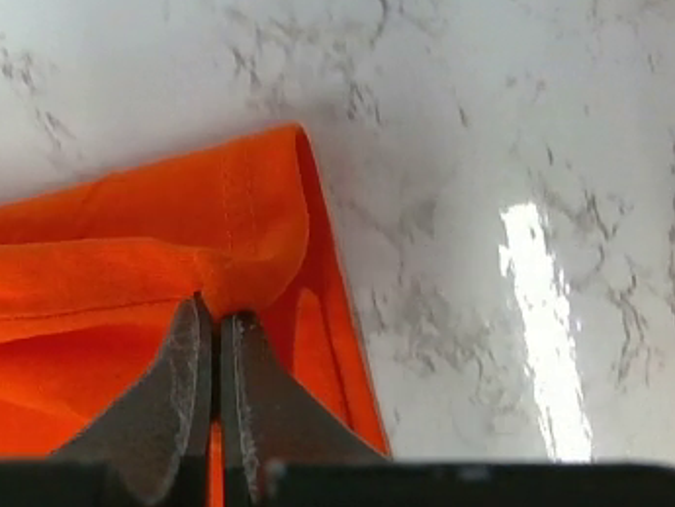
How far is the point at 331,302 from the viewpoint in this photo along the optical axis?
0.189m

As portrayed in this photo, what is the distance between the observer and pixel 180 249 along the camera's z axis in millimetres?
163

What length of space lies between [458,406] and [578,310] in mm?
36

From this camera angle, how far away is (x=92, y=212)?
0.188 m

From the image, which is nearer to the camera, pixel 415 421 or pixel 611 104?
pixel 611 104

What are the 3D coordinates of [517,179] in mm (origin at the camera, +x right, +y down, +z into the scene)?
(41, -17, 182)

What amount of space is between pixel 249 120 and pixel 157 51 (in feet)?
0.095

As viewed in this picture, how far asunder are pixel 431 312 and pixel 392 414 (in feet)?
0.093

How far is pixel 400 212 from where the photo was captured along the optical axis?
18.6 cm

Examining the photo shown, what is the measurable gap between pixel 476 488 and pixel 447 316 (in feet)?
0.513

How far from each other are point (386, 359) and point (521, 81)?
0.240 feet

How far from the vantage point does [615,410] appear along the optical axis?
7.49 inches

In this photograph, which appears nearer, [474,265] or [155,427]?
[155,427]

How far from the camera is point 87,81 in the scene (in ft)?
0.619

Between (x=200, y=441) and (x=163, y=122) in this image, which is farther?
(x=163, y=122)

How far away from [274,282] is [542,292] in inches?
2.55

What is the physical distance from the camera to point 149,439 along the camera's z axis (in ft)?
0.271

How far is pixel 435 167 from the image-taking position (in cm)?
18.3

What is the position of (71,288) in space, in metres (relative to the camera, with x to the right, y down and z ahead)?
(-0.061, 0.008, 0.170)

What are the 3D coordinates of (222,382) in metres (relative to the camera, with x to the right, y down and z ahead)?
(-0.016, 0.018, 0.105)

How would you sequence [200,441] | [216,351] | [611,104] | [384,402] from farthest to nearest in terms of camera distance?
[384,402] > [611,104] > [216,351] > [200,441]

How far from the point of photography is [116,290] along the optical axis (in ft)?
0.553

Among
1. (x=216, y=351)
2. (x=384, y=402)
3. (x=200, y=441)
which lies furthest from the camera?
(x=384, y=402)
